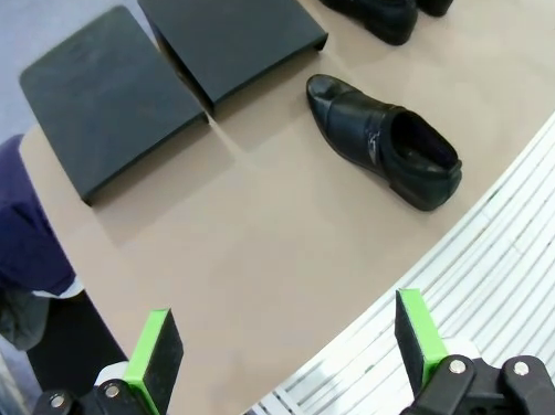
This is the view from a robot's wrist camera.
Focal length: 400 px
Is the spot at pixel 366,28 located more distant from the camera compared to the spot at pixel 508,167? -> yes
The spot at pixel 2,329 farther than the spot at pixel 254,114 by? I need it in m. -> 0.346 m
Let me know the depth of the spot at pixel 353,336. I need it in m. -> 0.630 m
